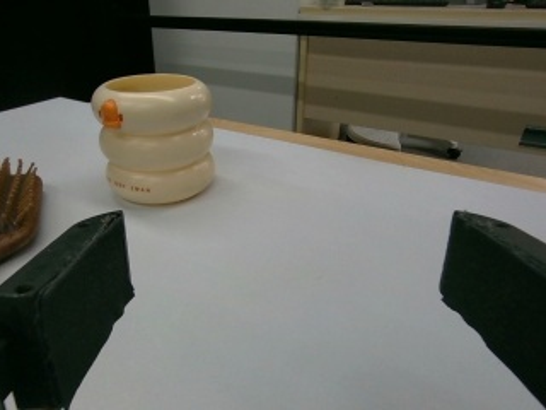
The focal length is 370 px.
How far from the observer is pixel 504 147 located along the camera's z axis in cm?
130.3

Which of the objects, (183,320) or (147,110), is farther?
(147,110)

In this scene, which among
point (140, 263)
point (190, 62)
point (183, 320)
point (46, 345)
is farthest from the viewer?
point (190, 62)

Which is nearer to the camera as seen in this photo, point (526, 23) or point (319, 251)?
point (319, 251)

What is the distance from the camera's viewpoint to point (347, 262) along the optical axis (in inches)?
10.67

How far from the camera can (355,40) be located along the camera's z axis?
1.352 m

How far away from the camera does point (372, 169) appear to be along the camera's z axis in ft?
1.361

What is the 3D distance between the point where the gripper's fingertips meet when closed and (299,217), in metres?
0.210

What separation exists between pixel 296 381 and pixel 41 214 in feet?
0.855

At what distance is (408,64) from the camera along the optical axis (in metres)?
1.309

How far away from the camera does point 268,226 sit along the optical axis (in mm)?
309

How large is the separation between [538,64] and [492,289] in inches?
53.81

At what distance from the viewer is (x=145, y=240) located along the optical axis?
0.285 meters

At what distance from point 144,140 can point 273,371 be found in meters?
0.205

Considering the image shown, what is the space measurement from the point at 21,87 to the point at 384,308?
1188 millimetres

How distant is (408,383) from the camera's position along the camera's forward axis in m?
0.188

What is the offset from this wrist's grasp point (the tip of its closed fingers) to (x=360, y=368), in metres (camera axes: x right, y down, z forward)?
(0.043, 0.076, 0.082)

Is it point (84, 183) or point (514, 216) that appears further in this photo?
point (84, 183)

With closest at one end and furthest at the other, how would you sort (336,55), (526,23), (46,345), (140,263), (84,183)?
(46,345) < (140,263) < (84,183) < (526,23) < (336,55)

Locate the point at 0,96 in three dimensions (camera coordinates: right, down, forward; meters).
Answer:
(-0.749, -0.298, 0.969)

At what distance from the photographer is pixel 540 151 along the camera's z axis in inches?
49.59

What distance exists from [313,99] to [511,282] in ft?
5.033

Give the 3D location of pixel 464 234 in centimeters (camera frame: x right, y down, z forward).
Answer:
(4.7, 0.7, 9.4)

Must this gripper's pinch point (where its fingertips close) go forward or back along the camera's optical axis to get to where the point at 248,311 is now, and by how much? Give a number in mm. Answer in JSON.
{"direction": "forward", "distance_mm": 112}

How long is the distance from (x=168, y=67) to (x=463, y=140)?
1312 mm

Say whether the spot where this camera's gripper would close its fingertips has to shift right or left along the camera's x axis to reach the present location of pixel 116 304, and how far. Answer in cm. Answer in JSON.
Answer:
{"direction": "left", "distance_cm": 3.9}

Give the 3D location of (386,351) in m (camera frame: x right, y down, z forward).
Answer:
(0.062, 0.080, 0.205)
